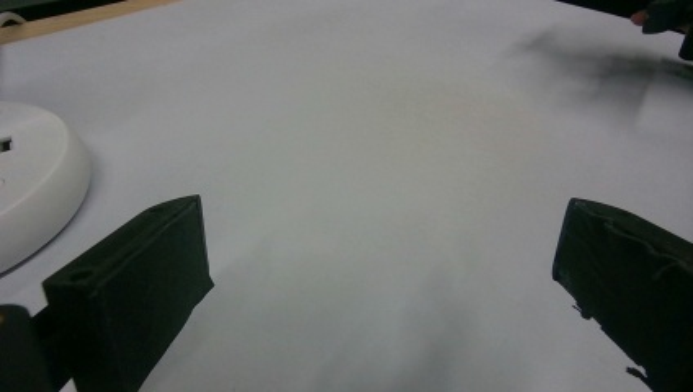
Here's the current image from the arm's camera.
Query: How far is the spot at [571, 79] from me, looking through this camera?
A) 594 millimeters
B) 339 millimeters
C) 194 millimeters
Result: B
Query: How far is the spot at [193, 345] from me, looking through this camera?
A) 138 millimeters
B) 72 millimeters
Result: A
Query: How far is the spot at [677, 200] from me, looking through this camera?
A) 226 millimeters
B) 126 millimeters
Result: A
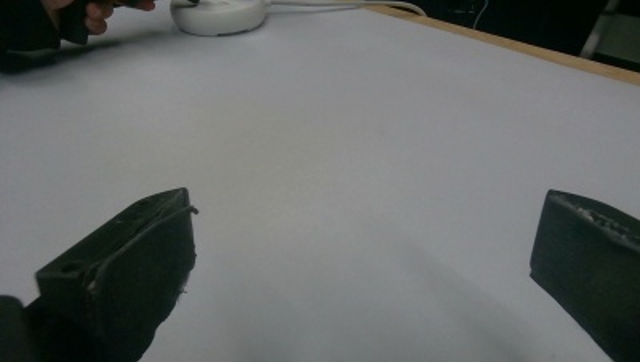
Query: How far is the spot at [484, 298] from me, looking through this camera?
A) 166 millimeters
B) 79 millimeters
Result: A
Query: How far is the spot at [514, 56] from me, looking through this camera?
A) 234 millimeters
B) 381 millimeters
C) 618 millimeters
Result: B
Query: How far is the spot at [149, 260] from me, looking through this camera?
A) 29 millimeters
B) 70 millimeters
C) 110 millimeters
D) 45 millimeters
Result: B
